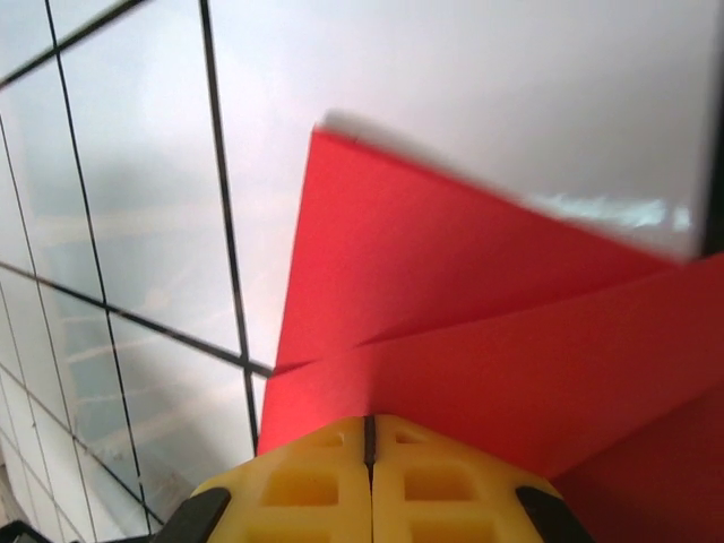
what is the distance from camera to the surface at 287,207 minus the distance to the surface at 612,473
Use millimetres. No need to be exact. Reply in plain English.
The surface at 287,207 is farther from the camera than the surface at 612,473 by 36 mm.
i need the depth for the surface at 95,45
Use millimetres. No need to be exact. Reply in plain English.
The depth of the surface at 95,45 is 143 mm.
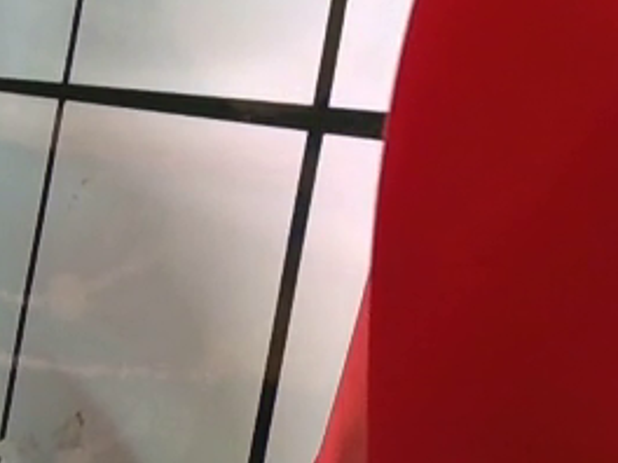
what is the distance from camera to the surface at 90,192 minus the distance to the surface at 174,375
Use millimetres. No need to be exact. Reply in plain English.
The surface at 90,192 is farther from the camera than the surface at 174,375 by 36 mm.
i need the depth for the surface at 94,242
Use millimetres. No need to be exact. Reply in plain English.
The depth of the surface at 94,242 is 196 mm.
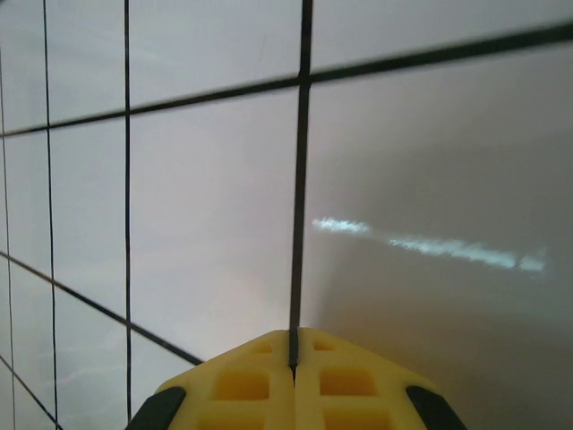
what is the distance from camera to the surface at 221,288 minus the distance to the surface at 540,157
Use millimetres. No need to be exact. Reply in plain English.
The surface at 221,288 is farther from the camera than the surface at 540,157 by 59 mm.
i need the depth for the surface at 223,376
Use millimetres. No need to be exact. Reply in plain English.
The depth of the surface at 223,376 is 69 mm.
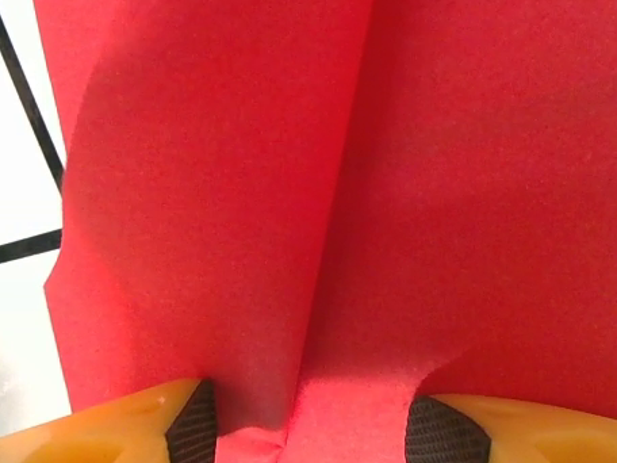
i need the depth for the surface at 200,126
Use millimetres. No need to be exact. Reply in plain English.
The depth of the surface at 200,126 is 76 mm.
